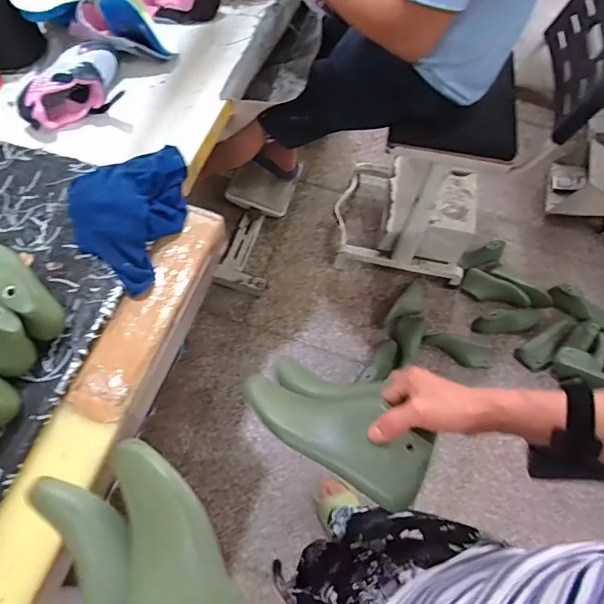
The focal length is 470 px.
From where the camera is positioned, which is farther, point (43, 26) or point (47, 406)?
point (43, 26)

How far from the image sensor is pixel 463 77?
1002 mm

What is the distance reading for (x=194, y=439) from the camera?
1.27 meters

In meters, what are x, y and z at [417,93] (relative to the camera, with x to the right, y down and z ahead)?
(0.254, -0.464, 1.044)

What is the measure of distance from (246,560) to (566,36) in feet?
4.92

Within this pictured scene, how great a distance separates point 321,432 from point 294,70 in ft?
2.81

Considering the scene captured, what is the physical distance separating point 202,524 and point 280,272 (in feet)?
4.06

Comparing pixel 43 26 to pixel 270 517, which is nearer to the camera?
pixel 43 26

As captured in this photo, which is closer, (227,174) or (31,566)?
(31,566)

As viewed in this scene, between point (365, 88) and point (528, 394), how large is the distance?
85.7 centimetres

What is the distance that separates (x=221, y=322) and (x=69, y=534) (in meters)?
1.08

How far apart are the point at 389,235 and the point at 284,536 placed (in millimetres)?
887

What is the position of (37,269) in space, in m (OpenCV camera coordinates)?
(-0.384, -0.047, 0.650)

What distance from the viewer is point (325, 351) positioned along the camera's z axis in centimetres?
143.7

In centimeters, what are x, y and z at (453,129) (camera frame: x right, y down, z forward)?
(35.9, -41.5, 113.1)

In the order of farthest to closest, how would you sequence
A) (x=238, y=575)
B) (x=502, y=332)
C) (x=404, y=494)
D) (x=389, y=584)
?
(x=502, y=332) > (x=238, y=575) > (x=389, y=584) > (x=404, y=494)

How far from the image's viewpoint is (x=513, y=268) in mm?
1700

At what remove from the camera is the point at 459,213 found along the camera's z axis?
4.542 feet

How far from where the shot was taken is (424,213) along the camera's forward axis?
4.194 ft

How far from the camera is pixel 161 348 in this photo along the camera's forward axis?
0.64 m

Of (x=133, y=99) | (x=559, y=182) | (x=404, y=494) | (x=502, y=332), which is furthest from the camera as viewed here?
(x=559, y=182)

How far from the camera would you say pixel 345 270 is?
1544 millimetres

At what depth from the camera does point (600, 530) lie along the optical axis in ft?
3.99
